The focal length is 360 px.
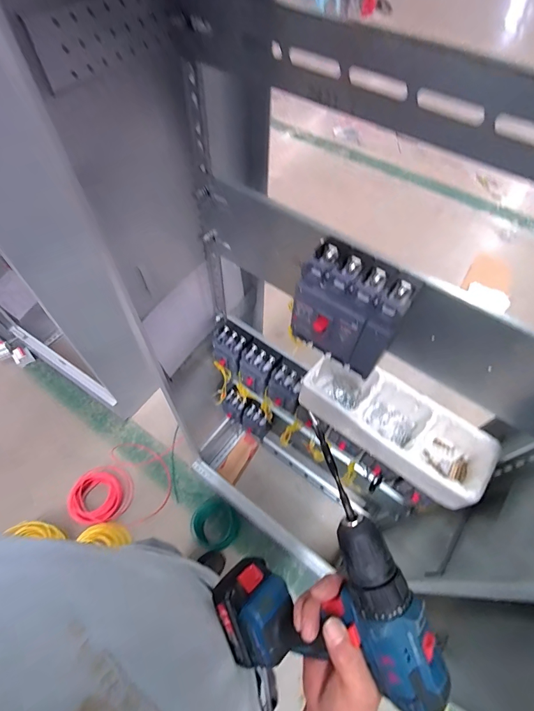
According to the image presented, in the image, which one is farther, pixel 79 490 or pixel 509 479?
pixel 79 490

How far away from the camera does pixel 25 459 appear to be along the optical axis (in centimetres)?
156.7

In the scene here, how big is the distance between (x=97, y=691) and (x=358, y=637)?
207 millimetres

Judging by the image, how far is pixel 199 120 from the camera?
1.678ft

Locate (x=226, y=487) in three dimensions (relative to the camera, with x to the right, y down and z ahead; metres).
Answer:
(-0.153, 0.502, 1.312)

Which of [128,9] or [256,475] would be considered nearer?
[128,9]

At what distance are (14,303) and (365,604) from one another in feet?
5.875

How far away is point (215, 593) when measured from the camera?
0.385 m

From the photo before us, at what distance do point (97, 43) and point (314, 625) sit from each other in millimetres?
621

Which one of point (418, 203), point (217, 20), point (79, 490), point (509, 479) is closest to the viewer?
point (217, 20)

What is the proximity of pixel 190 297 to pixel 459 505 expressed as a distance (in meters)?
0.662

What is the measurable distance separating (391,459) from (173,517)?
1.098 m

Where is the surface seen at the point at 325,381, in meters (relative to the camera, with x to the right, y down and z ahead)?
(0.121, 0.058, 0.742)

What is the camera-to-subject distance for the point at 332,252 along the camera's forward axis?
480 millimetres

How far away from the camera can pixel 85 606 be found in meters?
0.254

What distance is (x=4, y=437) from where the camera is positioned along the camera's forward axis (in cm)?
161.7

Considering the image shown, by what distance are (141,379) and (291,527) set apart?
90.8 centimetres

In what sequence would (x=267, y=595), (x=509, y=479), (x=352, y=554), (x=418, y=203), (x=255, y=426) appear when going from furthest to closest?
(x=418, y=203), (x=255, y=426), (x=509, y=479), (x=267, y=595), (x=352, y=554)

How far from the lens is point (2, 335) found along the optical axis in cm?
173.6

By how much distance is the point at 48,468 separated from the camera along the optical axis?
156.1 centimetres

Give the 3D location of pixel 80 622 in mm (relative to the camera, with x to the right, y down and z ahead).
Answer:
(-131, 189, 240)

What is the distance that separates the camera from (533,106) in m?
0.289
